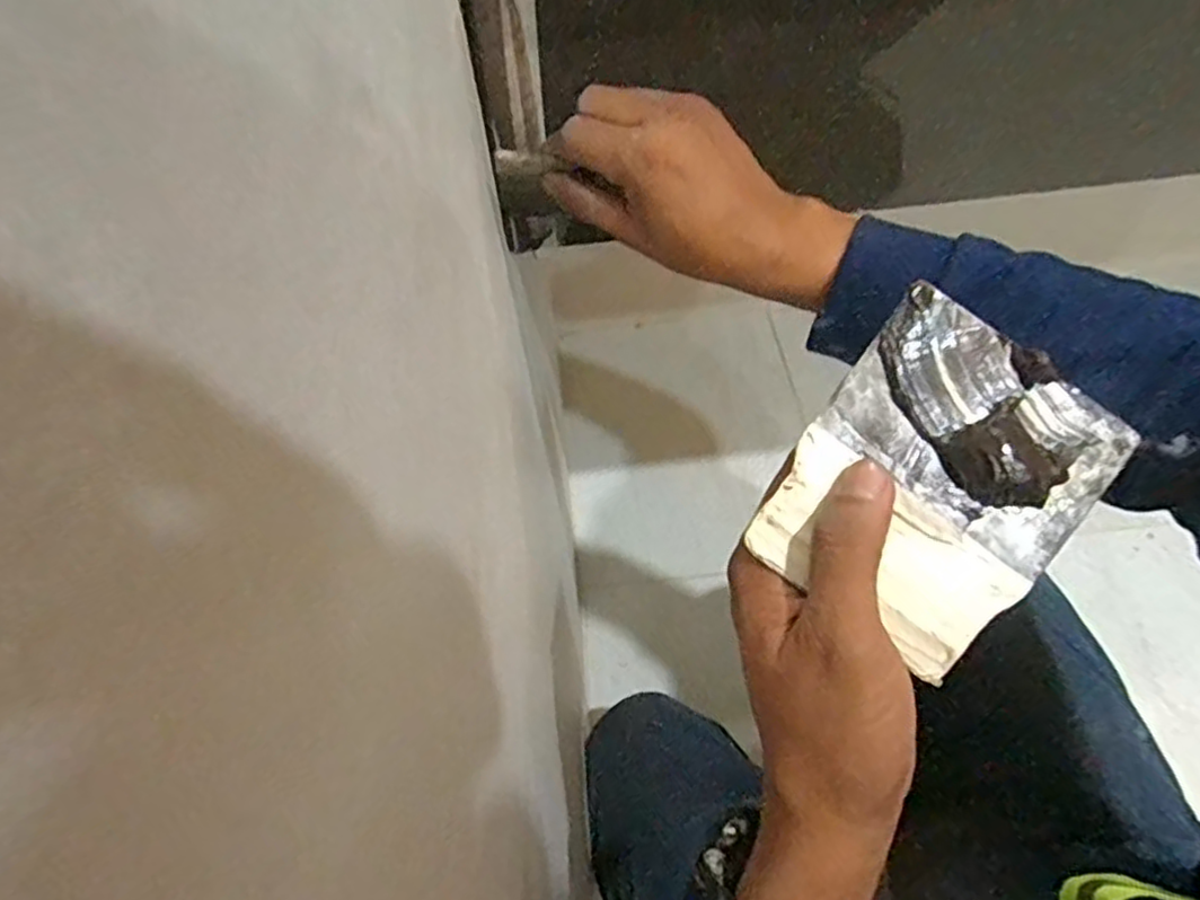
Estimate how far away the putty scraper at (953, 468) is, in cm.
23.8
